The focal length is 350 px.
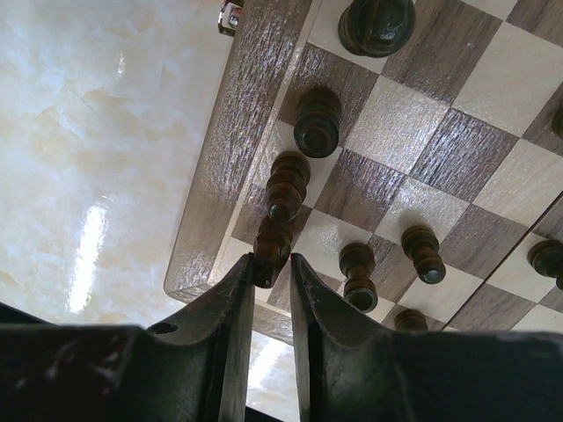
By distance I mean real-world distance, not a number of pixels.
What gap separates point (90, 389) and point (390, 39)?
0.082 m

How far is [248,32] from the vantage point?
128 mm

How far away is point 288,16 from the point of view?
12.4 centimetres

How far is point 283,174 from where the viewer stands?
12.5 centimetres

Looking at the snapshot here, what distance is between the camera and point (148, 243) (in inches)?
8.18

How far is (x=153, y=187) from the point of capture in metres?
0.190

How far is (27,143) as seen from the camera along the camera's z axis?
0.187m

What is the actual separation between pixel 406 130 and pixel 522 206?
6.0 centimetres

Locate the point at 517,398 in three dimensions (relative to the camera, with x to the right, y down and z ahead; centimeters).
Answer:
(2.1, 1.6, 3.0)

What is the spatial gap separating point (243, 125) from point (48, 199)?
0.453 ft

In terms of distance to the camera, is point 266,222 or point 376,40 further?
point 266,222

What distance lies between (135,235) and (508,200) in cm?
19.5

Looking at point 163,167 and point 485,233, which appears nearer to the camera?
point 485,233

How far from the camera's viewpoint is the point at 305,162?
0.475 feet

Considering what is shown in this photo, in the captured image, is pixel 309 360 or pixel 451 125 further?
pixel 451 125

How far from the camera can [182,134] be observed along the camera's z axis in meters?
0.174

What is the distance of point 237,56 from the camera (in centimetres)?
13.2

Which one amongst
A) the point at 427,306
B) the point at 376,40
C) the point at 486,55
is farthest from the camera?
the point at 427,306

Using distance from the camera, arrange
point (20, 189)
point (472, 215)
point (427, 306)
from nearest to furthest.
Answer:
point (472, 215)
point (427, 306)
point (20, 189)

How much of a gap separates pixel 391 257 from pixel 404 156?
4.9cm

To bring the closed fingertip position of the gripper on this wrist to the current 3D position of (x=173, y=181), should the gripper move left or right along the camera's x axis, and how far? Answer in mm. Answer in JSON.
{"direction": "left", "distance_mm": 55}

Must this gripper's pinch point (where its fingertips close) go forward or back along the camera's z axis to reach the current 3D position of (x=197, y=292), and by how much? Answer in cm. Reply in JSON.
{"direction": "forward", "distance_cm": 3.9}

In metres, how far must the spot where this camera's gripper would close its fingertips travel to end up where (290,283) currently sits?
0.029

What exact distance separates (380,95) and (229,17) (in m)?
0.065

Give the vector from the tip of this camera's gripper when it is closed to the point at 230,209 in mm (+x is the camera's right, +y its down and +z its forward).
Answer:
(-20, -22, 13)

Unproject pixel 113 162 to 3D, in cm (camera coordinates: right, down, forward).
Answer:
(-9.1, -2.8, 18.6)

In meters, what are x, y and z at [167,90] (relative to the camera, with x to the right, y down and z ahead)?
(-0.055, -0.060, 0.165)
